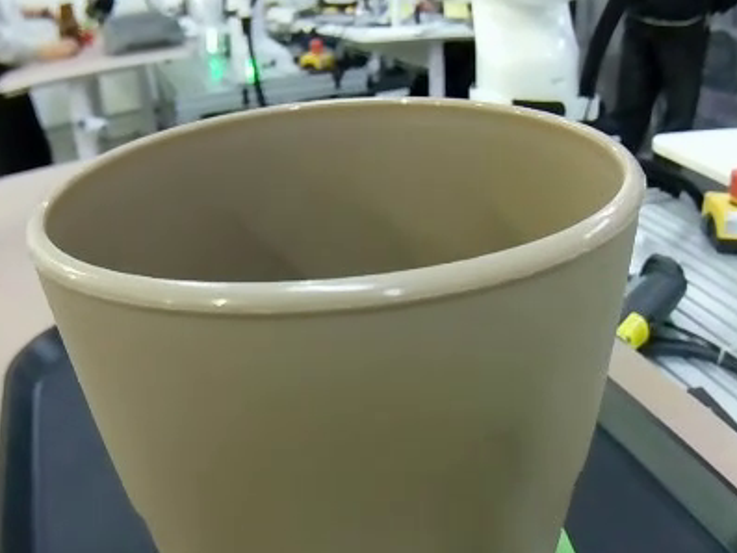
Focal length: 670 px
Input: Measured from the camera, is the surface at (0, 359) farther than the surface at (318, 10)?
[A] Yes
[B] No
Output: B
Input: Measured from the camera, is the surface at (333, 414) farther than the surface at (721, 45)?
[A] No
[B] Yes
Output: A
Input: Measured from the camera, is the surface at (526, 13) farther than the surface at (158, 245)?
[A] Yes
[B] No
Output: A
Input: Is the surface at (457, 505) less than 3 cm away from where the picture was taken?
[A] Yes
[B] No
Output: B
